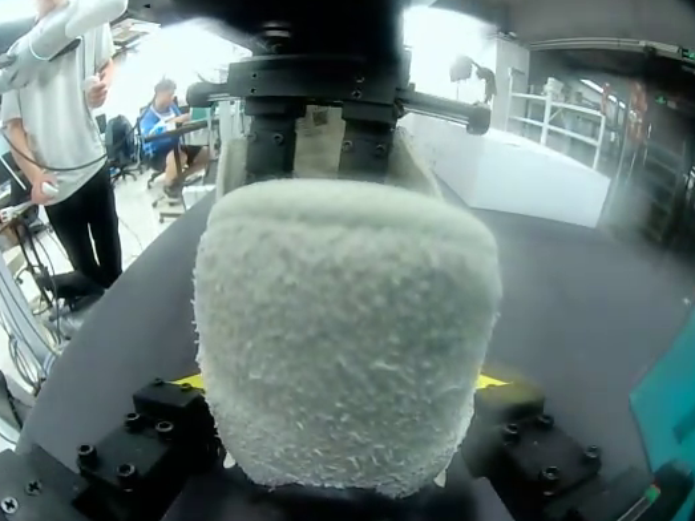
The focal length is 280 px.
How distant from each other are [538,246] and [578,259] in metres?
0.064

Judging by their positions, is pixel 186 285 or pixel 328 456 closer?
pixel 328 456

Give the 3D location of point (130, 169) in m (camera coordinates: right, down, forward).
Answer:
(-3.534, -1.516, 3.409)

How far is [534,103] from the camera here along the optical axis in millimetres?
3245

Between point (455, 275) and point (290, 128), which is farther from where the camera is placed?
point (290, 128)

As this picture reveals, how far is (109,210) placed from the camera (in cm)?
84.4

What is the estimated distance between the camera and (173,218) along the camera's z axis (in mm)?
2006

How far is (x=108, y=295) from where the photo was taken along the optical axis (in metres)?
0.172

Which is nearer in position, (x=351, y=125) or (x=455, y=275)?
(x=455, y=275)

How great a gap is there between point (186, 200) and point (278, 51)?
207.6 centimetres

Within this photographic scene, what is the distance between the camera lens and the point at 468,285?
0.153 ft

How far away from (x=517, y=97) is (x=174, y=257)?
524.1 cm

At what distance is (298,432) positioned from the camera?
49 millimetres

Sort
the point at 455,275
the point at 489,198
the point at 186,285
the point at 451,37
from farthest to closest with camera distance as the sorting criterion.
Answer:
the point at 451,37, the point at 489,198, the point at 186,285, the point at 455,275

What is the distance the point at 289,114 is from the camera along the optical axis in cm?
11.6

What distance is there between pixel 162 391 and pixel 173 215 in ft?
7.923

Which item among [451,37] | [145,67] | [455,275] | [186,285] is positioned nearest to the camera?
[455,275]

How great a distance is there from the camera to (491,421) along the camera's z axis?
0.199 feet

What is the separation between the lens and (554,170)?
1.036 ft

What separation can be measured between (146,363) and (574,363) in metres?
0.280

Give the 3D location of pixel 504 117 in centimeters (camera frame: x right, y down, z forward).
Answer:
(262.6, -240.0, 372.3)

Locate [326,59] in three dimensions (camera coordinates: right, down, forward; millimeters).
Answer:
(-9, -84, 95)

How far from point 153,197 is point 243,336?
333.6cm
